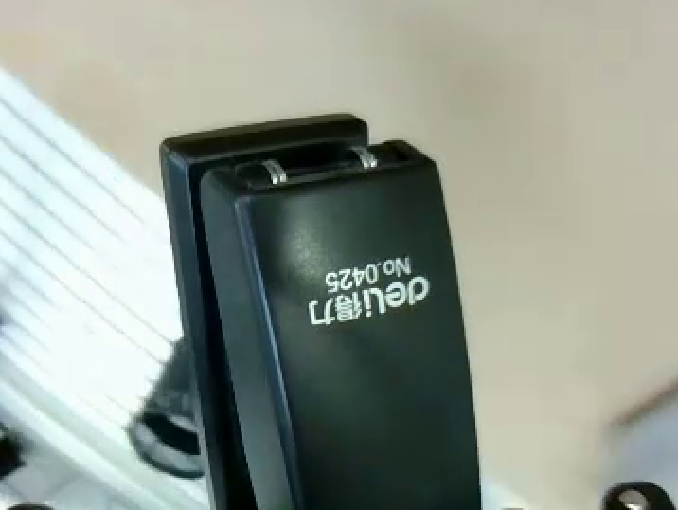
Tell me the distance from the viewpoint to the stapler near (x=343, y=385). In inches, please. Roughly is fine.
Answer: I'd estimate 4 in.
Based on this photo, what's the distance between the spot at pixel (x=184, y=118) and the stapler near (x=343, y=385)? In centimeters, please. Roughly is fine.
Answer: Straight line: 25 cm.
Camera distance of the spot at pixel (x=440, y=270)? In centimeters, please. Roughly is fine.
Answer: That's 10 cm.
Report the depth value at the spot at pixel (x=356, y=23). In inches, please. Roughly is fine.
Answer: Close to 11 in.
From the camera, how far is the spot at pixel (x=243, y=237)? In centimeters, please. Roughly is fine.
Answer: Depth: 9 cm.
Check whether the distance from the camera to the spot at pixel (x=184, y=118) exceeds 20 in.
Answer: No
